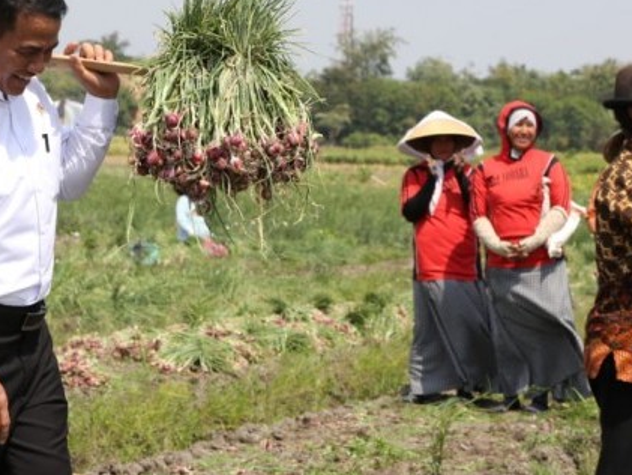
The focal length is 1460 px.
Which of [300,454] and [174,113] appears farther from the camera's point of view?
[300,454]

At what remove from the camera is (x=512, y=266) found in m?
7.80

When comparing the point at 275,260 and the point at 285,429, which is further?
the point at 275,260

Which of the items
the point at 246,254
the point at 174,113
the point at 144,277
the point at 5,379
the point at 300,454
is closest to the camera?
the point at 5,379

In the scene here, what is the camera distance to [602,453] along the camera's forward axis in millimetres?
4474

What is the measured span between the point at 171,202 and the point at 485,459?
15446mm

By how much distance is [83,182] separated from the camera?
3788 mm

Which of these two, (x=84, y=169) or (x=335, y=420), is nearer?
(x=84, y=169)

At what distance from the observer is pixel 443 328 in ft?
26.2

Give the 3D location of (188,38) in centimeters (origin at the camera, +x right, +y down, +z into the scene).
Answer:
(-39, -61, 441)

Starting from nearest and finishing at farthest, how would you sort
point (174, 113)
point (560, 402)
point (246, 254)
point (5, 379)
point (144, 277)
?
point (5, 379) → point (174, 113) → point (560, 402) → point (144, 277) → point (246, 254)

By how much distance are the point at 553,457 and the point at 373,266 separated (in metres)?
10.9

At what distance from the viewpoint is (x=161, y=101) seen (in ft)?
14.0

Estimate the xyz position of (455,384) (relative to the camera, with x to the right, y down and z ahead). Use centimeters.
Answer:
(75, 79, 801)

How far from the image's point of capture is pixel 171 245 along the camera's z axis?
50.7 ft

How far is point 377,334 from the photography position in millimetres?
10221

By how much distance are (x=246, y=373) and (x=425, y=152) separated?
1.71 metres

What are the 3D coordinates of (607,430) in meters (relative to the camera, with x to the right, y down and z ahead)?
(0.87, 0.57, 4.44)

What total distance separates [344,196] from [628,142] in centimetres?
2694

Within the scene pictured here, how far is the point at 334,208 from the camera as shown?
85.4 ft

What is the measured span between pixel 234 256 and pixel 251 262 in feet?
2.79

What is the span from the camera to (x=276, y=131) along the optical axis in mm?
4442

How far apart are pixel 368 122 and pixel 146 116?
68.7 meters
